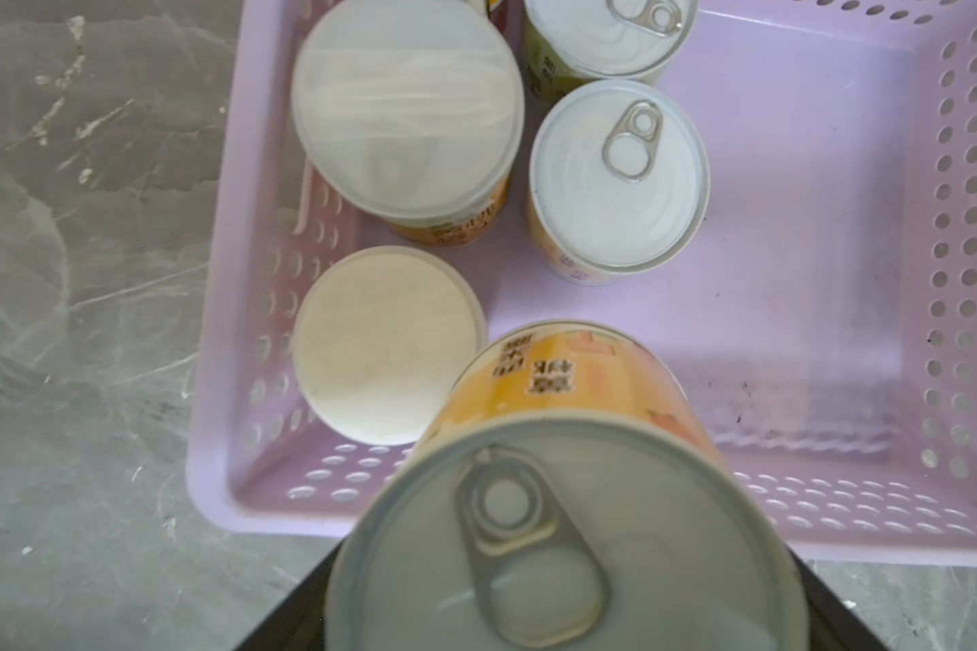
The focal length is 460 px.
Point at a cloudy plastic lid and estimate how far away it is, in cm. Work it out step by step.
Position in the image: (407, 84)
Opposite edges: (292, 102), (523, 102)
Size in the image = 523 - 292 = 231 px
Actual size ≈ 7.5 cm
Depth = focal length × actual size / size in the image = 460 × 7.5 / 231 = 14.9 cm
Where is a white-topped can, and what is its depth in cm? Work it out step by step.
Position in the image: (620, 161)
Opposite edges: (618, 80), (618, 278)
Size in the image = 278 - 80 = 198 px
Actual size ≈ 7.6 cm
Depth = focal length × actual size / size in the image = 460 × 7.6 / 198 = 17.7 cm
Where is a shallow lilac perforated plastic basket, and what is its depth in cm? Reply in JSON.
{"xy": [873, 314], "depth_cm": 26.4}
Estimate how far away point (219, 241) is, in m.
0.147
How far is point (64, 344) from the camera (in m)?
0.214
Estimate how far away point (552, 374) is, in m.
0.082
